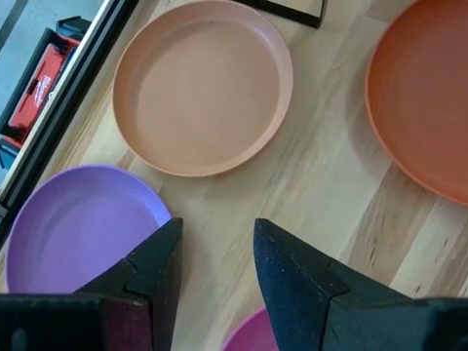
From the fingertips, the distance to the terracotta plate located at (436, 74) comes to 28.2cm.
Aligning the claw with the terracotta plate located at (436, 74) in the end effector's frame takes 20.1cm to the right and 4.7cm up.
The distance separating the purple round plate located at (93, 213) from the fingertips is 26.0cm.
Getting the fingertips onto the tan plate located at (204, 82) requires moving 0.0cm to the left, 3.7cm up and 25.5cm forward.
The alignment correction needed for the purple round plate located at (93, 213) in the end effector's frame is 12.0cm to the left and 9.6cm down.
